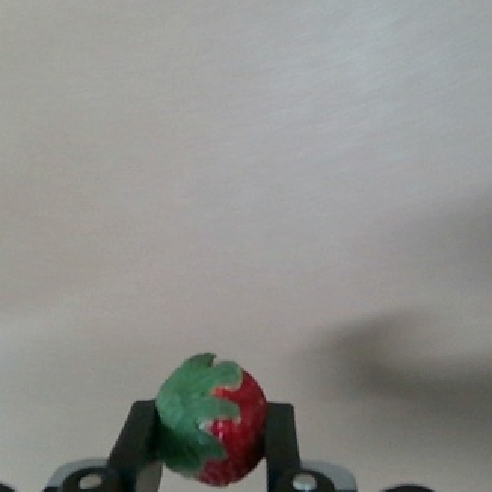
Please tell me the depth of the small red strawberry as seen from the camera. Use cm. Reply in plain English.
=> The z-distance from the camera to the small red strawberry is 14.5 centimeters.
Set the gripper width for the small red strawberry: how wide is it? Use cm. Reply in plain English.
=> The small red strawberry measures 2.7 centimeters across.
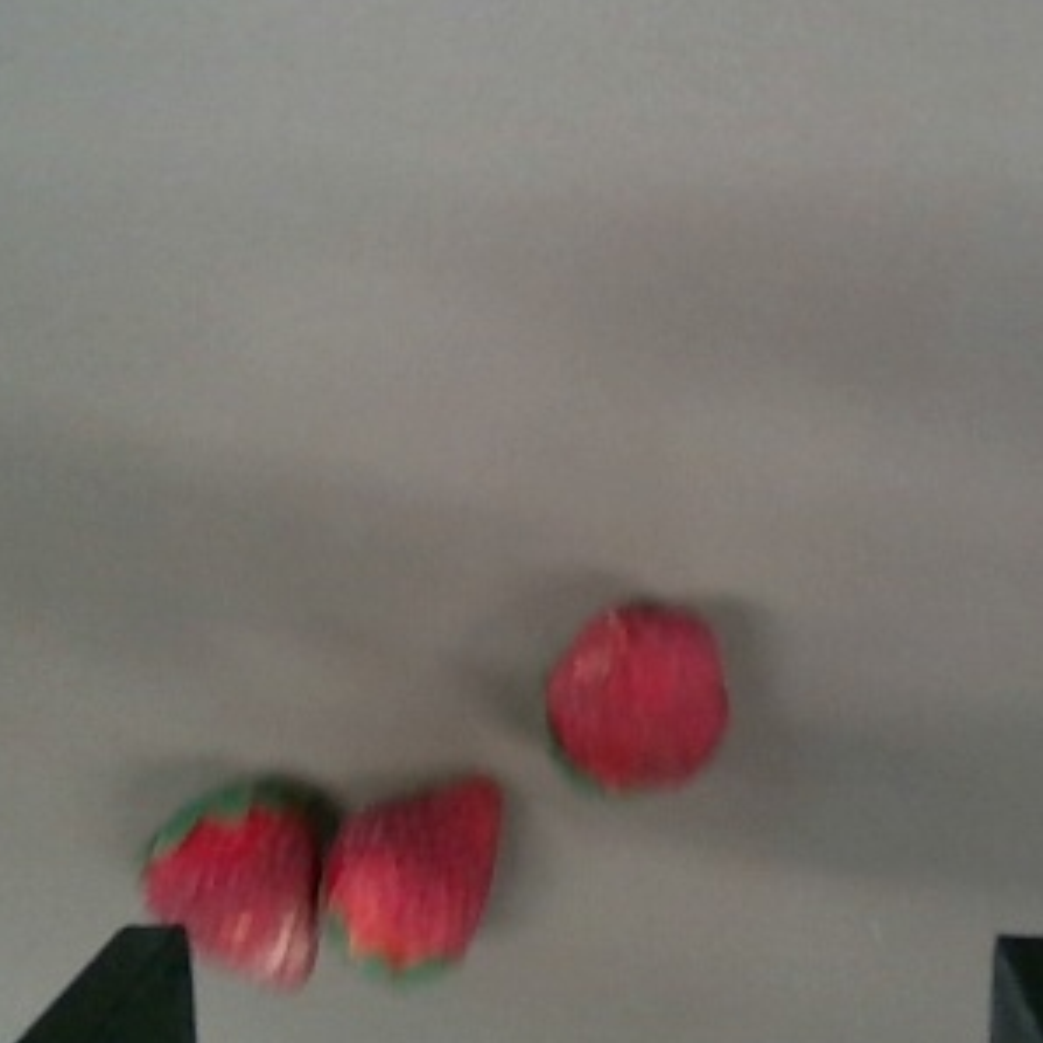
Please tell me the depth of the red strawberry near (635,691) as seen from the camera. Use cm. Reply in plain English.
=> The z-distance from the camera to the red strawberry near (635,691) is 22.7 centimeters.
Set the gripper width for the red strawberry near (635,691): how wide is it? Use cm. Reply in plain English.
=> The red strawberry near (635,691) measures 3.1 centimeters across.
